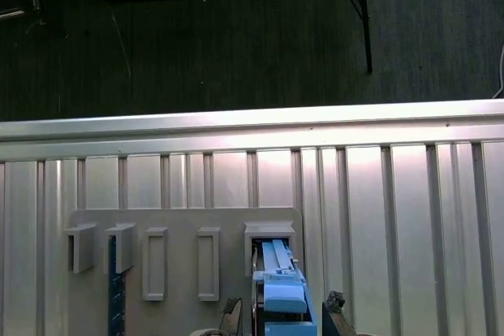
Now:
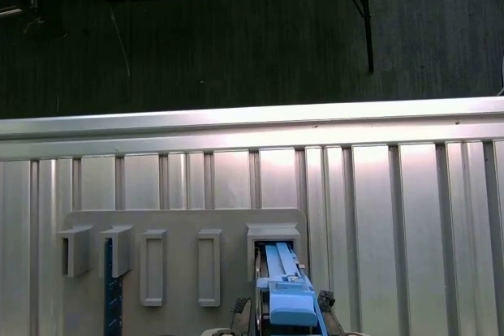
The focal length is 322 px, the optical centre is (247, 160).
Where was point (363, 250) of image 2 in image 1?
[356, 247]
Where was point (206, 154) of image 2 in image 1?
[206, 155]
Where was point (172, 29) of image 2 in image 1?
[172, 30]
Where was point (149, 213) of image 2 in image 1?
[151, 211]
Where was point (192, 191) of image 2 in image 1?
[192, 190]
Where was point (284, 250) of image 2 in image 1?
[280, 246]
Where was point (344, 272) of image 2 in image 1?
[338, 268]
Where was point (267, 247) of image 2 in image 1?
[264, 243]
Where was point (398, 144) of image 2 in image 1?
[391, 145]
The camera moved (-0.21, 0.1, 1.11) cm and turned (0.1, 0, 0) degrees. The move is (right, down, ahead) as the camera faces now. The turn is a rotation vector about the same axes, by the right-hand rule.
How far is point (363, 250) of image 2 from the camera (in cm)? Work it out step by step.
Match in image 1: (356, 247)
Lens distortion: small
With the camera's turn undone = (356, 247) rotated by (-0.1, 0, 0) degrees = (356, 248)
Disparity in x = 356 − 363 = -7 px, too small to triangulate
Depth ≈ 27.0 cm
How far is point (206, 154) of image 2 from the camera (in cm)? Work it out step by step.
Match in image 1: (206, 155)
Lens distortion: small
With the camera's turn undone = (206, 155) rotated by (-0.1, 0, 0) degrees = (206, 156)
Disparity in y = 156 − 154 = 2 px, too small to triangulate
Depth ≈ 27.8 cm
